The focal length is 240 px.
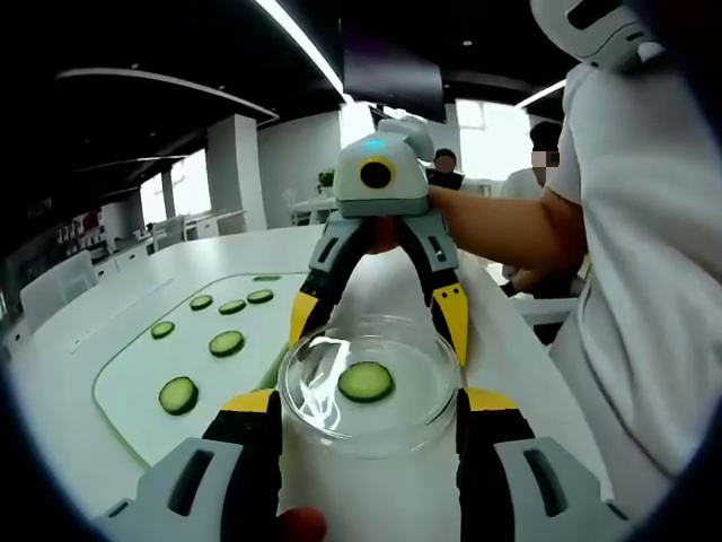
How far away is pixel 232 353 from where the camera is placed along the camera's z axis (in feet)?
0.523

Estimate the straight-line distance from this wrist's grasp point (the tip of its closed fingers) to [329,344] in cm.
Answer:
5.1

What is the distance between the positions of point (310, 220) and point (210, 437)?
2.411m

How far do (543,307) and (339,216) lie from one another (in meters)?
0.357

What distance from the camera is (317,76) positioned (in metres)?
2.901

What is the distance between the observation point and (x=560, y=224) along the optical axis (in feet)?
0.738

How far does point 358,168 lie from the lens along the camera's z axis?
161mm

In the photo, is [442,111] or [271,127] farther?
[271,127]

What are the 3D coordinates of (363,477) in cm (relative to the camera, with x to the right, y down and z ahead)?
(-0.3, 9.2, 8.0)

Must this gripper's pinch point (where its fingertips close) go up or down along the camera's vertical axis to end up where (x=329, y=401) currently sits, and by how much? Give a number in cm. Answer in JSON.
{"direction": "down", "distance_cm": 2.3}

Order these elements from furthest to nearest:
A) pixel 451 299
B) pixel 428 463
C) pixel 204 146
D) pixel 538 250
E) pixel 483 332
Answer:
pixel 204 146
pixel 538 250
pixel 483 332
pixel 451 299
pixel 428 463

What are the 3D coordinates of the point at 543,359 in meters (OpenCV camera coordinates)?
(0.127, 0.062, 0.132)

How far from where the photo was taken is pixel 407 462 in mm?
86

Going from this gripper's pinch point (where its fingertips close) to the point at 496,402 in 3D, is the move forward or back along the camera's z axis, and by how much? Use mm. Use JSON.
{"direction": "back", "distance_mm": 43}

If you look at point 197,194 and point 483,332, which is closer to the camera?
point 483,332

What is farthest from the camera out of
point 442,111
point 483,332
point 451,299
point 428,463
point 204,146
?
point 204,146

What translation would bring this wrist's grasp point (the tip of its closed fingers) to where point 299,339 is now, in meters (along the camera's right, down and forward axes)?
(-0.046, -0.005, 0.034)

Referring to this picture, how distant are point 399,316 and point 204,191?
18.091ft

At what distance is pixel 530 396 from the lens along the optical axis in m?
0.107

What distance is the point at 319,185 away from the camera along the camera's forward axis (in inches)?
113.17

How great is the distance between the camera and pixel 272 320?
8.18 inches

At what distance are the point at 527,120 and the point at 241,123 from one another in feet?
18.320

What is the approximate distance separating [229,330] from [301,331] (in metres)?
0.089

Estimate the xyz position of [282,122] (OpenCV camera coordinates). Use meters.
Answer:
(-1.828, -3.208, 4.049)

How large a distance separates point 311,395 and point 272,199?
517.5 cm

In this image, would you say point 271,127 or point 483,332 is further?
point 271,127

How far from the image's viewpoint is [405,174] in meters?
0.164
